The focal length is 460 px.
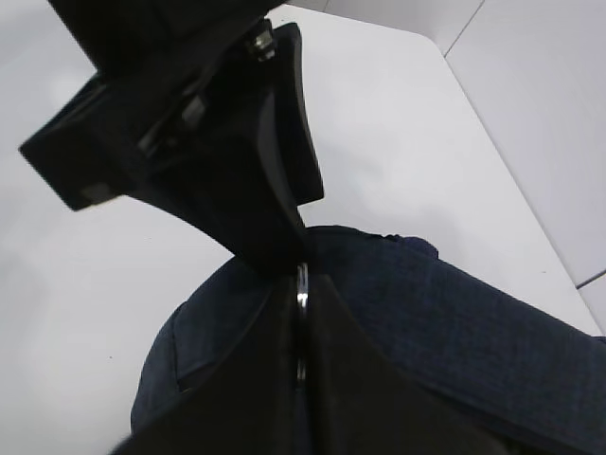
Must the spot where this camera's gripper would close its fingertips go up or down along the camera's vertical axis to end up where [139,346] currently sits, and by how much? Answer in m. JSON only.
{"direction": "down", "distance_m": 0.074}

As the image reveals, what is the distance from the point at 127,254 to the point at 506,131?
545 millimetres

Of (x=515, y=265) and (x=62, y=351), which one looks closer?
(x=62, y=351)

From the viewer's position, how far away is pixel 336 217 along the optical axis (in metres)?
0.490

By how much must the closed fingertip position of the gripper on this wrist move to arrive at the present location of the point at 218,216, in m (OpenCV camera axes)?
(-0.023, -0.024, 0.010)

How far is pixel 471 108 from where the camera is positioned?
727mm

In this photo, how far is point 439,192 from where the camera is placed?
0.578 meters

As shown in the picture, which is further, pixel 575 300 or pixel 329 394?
pixel 575 300

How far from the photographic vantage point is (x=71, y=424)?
0.981ft

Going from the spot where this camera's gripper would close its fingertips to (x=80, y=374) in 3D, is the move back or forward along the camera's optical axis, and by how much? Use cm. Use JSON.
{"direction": "forward", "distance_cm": 19.6}

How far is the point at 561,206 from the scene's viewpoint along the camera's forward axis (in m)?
0.590

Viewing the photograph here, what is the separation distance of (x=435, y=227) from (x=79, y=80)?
41.6 cm

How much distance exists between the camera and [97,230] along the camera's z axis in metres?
0.387

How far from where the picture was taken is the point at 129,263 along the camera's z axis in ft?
1.240

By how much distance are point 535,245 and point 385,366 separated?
572 millimetres

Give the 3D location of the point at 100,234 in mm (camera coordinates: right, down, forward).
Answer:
(-169, 20, 386)

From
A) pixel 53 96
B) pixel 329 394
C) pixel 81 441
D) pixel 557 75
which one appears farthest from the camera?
pixel 557 75

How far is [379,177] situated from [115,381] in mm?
355

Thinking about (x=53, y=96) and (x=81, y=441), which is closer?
(x=81, y=441)

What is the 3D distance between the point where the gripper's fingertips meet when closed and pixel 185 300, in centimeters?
27.5

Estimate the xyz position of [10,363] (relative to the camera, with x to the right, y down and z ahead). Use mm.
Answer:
(-194, 101, 308)

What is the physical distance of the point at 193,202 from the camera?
128 mm

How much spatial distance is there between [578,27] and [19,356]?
0.668m

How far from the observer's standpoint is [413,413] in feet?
0.212

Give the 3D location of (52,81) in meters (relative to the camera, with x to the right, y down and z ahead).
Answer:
(-0.254, -0.130, 0.471)

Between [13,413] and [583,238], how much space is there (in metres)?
0.591

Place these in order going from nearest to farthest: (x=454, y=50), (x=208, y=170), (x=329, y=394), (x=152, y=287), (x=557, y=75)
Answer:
(x=329, y=394) < (x=208, y=170) < (x=152, y=287) < (x=557, y=75) < (x=454, y=50)
